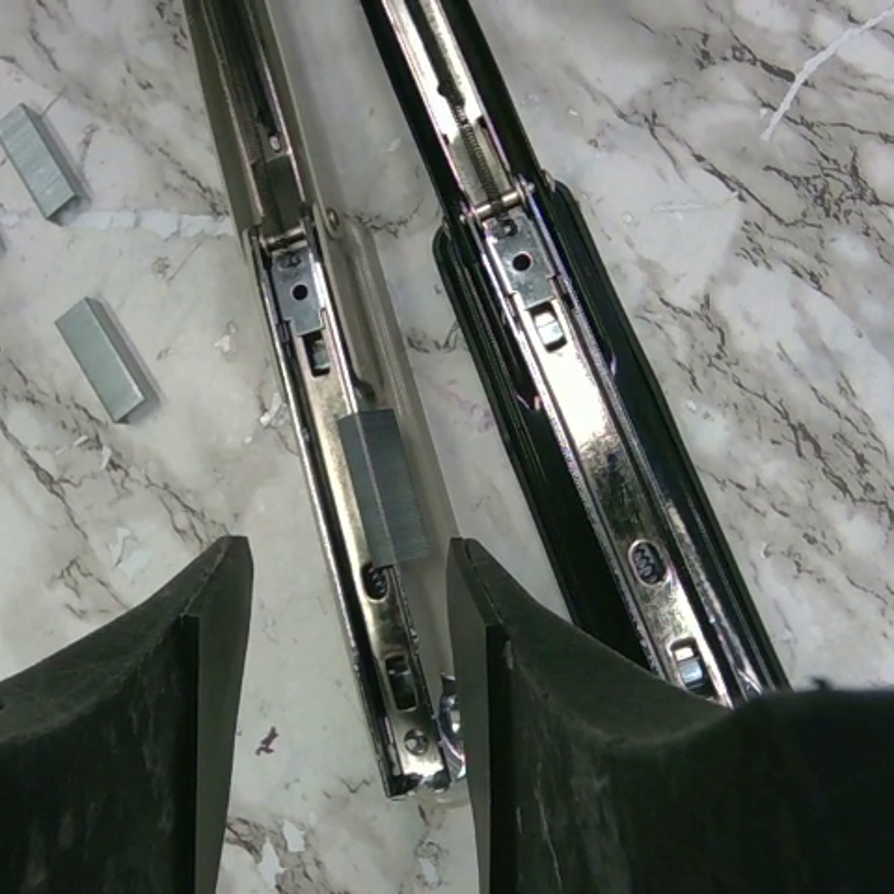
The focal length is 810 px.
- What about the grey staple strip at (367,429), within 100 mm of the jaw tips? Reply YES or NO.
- YES.
